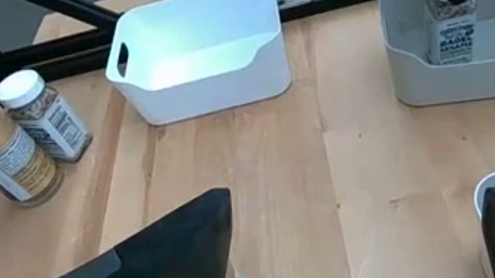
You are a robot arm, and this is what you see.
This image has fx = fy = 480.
[INFO] est. length of the white-lidded spice jar near (33, 101) (centimetres): 11.0
[INFO] the white-lidded spice jar near (33, 101) width, estimated (centimetres): 5.0
[INFO] depth to the white-lidded spice jar near (33, 101) (centimetres): 49.1
